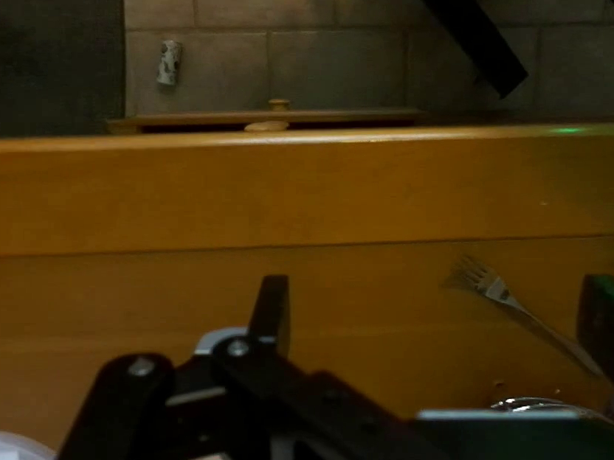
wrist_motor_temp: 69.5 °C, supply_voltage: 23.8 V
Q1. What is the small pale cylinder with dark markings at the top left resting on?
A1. It is lying on the tiled floor.

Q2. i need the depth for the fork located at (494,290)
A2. 0.434 meters

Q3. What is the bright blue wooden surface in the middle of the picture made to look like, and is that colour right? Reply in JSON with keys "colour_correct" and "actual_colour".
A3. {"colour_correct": false, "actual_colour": "orange-brown"}

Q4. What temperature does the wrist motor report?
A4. 69.5 °C

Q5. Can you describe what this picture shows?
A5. A black gripper is above an orange-brown wooden surface with a metal fork on it, and a tiled floor is visible beyond the edge.

